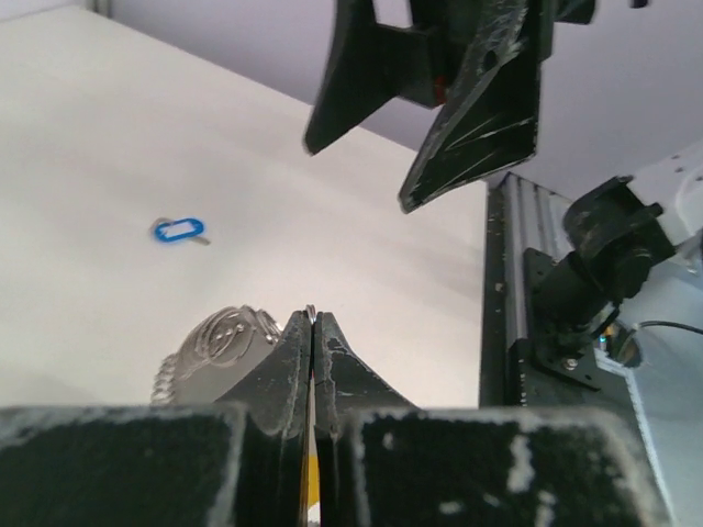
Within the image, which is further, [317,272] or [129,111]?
[129,111]

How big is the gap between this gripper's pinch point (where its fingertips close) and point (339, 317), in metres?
0.28

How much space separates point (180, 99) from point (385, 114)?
0.32 meters

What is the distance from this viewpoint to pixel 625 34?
64.4 cm

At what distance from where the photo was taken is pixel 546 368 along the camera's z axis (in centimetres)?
45.5

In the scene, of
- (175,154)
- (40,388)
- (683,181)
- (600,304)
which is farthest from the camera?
(175,154)

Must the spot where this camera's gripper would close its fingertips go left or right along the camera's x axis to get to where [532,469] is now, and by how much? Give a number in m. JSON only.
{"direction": "right", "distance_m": 0.024}

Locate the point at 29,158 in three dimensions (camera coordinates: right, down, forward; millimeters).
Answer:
(-309, -101, 431)

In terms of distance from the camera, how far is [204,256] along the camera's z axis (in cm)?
42.0

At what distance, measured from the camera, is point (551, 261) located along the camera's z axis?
60.7 cm

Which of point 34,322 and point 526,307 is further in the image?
point 526,307

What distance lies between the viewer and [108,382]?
0.30 metres

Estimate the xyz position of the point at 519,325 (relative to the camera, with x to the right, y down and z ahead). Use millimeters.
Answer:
(171, 64, 498)

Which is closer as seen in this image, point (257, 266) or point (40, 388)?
point (40, 388)

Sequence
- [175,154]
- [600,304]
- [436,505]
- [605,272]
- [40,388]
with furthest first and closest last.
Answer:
[175,154] > [600,304] > [605,272] > [40,388] > [436,505]

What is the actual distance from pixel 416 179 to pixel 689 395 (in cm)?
46.0

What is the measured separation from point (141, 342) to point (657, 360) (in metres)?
0.54

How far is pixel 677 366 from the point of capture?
546 mm

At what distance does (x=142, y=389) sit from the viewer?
1.019 ft

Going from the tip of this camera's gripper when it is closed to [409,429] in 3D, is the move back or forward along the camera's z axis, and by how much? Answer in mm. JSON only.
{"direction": "back", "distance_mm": 116}

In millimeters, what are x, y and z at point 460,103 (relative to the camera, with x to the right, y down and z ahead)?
(51, -75, 227)

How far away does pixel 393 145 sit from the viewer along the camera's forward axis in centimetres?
72.1

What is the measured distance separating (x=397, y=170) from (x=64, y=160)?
0.41 metres

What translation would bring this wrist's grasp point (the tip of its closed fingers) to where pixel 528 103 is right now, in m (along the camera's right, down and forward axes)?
(0.099, -0.097, 0.091)

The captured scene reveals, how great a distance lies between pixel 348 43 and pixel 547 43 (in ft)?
0.39

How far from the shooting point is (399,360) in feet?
1.35

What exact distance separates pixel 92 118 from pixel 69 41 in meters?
0.20
